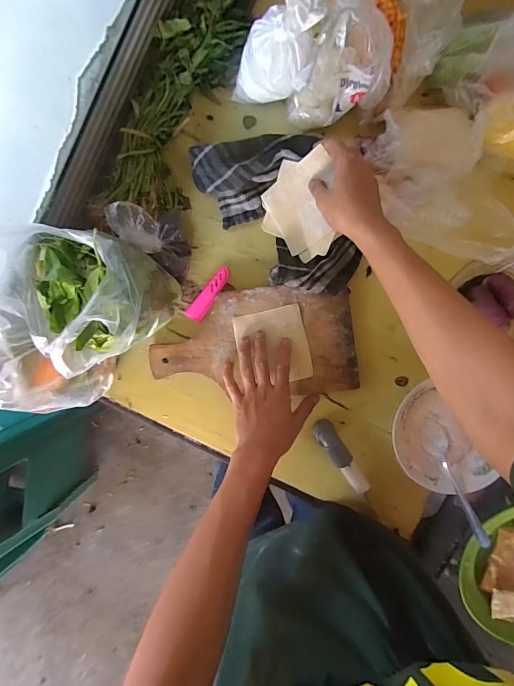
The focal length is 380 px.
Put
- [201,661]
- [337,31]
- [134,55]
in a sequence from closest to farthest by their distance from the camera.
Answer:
[201,661], [337,31], [134,55]

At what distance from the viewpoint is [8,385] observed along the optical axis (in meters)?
0.452

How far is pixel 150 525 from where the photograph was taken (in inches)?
59.44

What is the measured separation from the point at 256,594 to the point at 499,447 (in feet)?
1.086

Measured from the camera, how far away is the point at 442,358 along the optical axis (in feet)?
1.110

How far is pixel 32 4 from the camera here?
54.5 cm

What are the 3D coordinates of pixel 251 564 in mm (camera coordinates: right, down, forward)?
(-7, 297, 508)

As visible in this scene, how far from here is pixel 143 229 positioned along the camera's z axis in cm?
47.7

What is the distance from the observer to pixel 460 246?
1.632ft

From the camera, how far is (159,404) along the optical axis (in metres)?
0.586

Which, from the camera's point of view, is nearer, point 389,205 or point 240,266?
point 389,205

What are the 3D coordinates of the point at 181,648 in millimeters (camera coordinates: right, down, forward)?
(-62, 249, 310)

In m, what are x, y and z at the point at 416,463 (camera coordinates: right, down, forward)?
(0.224, 0.169, 0.533)

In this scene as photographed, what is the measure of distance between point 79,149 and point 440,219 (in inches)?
18.88

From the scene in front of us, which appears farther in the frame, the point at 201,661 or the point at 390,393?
the point at 390,393

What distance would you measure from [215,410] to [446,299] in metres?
0.362

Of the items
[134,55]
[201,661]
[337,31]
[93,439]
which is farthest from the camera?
[93,439]

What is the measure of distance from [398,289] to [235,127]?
370 millimetres

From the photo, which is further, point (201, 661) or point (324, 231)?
point (324, 231)

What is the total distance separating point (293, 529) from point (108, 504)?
46.70 inches

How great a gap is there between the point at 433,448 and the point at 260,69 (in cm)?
55.9

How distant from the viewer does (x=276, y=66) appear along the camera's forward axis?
1.554 feet

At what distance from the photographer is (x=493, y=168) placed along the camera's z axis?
49.4 centimetres
